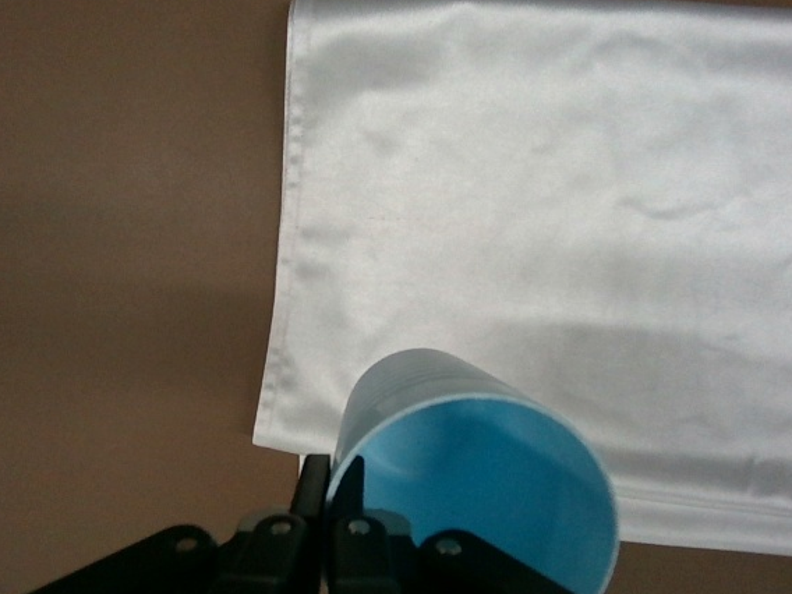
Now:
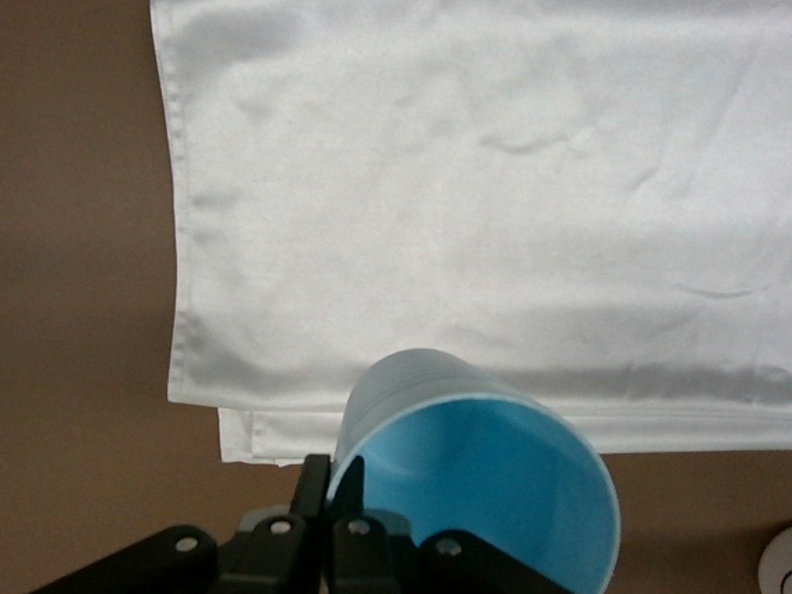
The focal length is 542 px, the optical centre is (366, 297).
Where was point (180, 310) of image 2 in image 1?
[273, 346]
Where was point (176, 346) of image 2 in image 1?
[266, 386]
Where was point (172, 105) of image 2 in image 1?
[293, 129]
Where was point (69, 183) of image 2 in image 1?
[169, 198]
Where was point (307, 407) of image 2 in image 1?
hidden
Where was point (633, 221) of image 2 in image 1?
[777, 303]
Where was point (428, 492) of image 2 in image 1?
moved
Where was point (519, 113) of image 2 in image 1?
[666, 175]
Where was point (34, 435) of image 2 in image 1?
[100, 459]
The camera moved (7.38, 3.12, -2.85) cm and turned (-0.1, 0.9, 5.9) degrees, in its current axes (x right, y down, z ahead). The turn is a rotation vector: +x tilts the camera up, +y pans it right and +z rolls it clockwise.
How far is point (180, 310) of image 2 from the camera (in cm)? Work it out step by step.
In image 1: (273, 346)
Lens distortion: small
Corrected for the turn = (273, 346) rotated by (0.1, -0.9, -5.9) degrees = (270, 355)
Shift in x = 270 - 180 = 90 px
Pixels from centre = 270 - 366 = -96 px
Depth = (focal length × move right - pixels from centre × move ahead) / shift = (542 × 7.38 - (-96) × (-2.85)) / 90 = (3999.96 - 273.6) / 90 = 3726.36 / 90 = 41.4 cm
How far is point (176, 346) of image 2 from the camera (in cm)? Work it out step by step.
In image 1: (266, 386)
Lens distortion: small
Corrected for the turn = (266, 386) rotated by (0.1, -0.9, -5.9) degrees = (267, 396)
Shift in x = 267 - 176 = 91 px
Pixels from centre = 267 - 366 = -99 px
Depth = (focal length × move right - pixels from centre × move ahead) / shift = (542 × 7.38 - (-99) × (-2.85)) / 91 = (3999.96 - 282.15) / 91 = 3717.81 / 91 = 40.9 cm
